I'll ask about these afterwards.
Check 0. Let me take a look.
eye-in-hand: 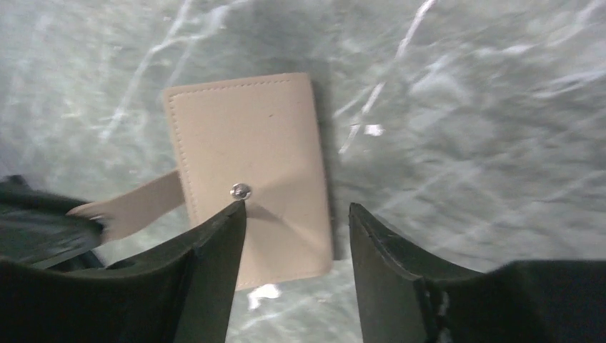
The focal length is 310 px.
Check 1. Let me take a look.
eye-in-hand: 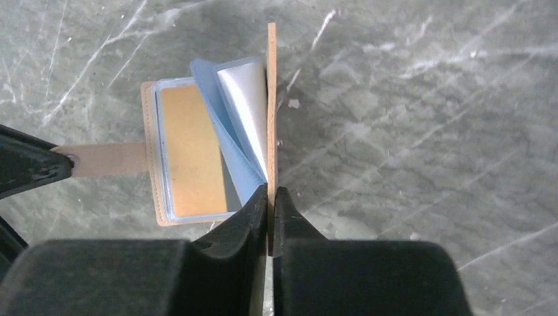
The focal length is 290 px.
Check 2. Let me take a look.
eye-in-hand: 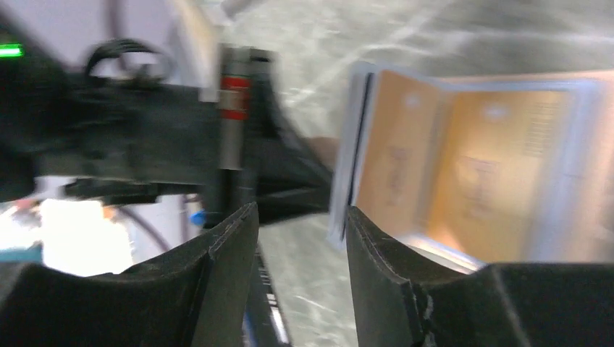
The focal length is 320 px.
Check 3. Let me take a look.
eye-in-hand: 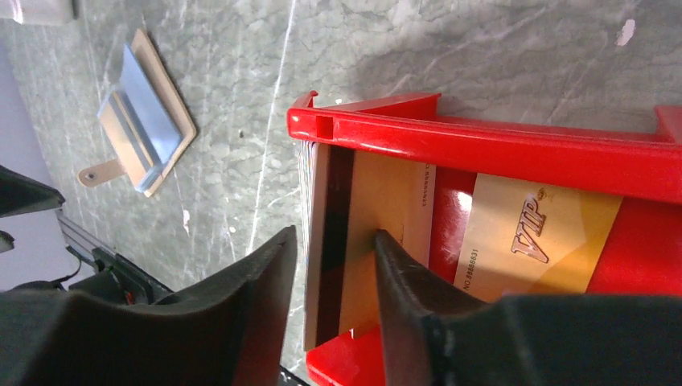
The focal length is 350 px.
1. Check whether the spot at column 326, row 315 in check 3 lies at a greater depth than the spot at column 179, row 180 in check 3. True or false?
False
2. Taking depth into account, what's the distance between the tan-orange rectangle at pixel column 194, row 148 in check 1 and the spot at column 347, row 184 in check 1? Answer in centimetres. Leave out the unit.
10
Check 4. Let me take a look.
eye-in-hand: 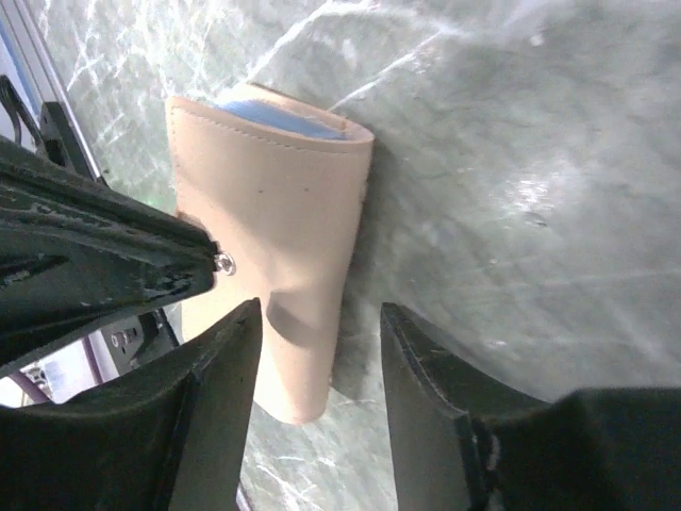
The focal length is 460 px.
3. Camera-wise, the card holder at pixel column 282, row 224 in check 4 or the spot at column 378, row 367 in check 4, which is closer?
card holder at pixel column 282, row 224 in check 4
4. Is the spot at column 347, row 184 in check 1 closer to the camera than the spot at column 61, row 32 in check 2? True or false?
True
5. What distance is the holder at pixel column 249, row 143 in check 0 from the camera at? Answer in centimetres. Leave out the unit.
15
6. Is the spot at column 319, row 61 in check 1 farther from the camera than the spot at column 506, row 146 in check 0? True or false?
True
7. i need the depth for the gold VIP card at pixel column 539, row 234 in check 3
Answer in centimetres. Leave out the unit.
14
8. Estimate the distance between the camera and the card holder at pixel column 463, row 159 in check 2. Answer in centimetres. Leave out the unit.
18
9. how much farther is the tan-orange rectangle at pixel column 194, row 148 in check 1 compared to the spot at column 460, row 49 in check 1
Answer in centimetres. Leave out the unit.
3
